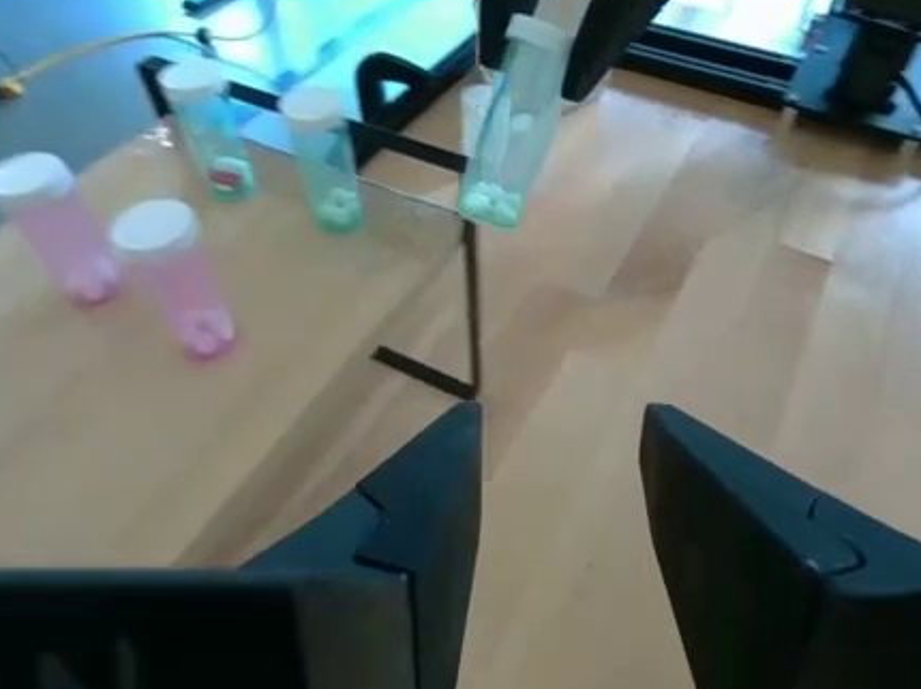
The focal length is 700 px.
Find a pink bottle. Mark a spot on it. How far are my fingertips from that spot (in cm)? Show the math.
Where the fingertips would meet: pixel (562, 447), depth ≈ 11.0 cm
Pink bottle: pixel (28, 180), depth ≈ 25.9 cm
Ahead = object depth − fingertip depth = 25.9 − 11.0 = 14.9 cm
Right of the fingertips ≈ -18.7 cm
Down from the fingertips ≈ -7.4 cm
Straight-line distance = √(ahead² + right² + down²) = √(14.9² + (-18.7)² + (-7.4)²) = 25.0 cm
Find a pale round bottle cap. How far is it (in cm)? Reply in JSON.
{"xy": [157, 225], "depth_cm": 24.0}
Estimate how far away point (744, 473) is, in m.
0.081
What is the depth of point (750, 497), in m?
0.074
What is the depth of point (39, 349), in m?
0.282
